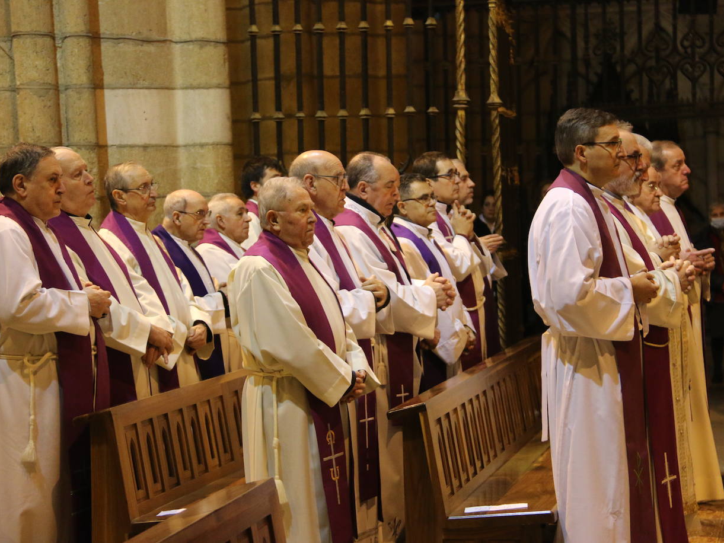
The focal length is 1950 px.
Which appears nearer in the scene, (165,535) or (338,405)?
(165,535)

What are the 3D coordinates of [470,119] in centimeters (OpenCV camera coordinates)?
(122, -171, 2190)

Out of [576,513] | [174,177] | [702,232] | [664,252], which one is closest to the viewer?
[576,513]

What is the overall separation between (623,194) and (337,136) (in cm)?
612

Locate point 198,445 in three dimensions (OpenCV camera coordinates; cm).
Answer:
(-73, 78, 875)

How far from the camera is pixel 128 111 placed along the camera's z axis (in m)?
13.9

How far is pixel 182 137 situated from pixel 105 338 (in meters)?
5.70

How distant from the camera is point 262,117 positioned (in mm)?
14144

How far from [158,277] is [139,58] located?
4153mm

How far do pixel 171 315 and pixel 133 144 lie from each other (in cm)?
406

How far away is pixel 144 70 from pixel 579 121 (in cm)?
685

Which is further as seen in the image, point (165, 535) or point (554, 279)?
point (554, 279)

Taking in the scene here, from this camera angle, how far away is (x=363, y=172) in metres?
10.1

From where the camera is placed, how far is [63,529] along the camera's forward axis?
793cm

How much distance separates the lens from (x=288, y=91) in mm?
14752

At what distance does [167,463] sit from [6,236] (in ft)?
3.95

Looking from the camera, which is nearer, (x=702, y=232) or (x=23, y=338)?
(x=23, y=338)

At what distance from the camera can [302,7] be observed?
14.9 metres

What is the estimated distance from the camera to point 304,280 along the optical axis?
300 inches

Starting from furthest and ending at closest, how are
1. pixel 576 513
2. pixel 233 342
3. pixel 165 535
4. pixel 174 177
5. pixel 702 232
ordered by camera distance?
pixel 702 232 > pixel 174 177 > pixel 233 342 > pixel 576 513 > pixel 165 535

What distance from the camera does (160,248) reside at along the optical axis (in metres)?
10.5

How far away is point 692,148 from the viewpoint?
2399 centimetres

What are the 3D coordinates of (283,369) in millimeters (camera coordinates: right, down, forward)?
(-297, 370, 7391)
